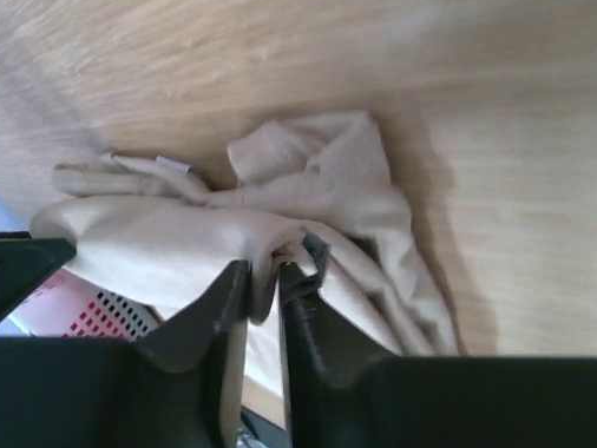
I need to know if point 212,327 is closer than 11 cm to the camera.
yes

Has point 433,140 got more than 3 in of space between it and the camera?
yes

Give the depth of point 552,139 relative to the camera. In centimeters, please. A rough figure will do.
about 12 cm

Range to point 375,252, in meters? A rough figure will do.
about 0.17 m

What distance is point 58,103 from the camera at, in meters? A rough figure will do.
about 0.30 m

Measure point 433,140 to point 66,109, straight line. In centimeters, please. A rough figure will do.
about 25 cm

